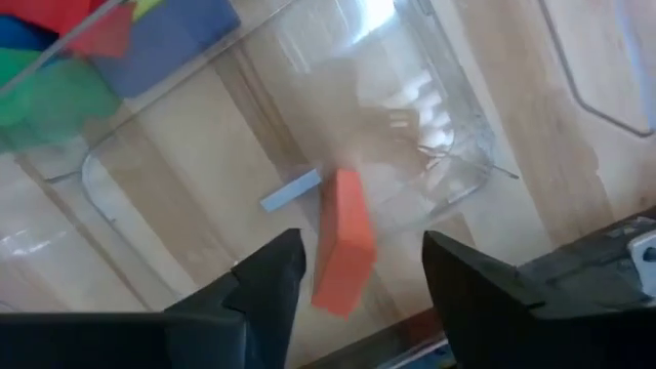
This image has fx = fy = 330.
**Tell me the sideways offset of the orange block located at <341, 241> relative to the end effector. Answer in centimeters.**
0.8 left

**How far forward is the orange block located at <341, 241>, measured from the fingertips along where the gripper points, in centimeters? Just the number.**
1.1

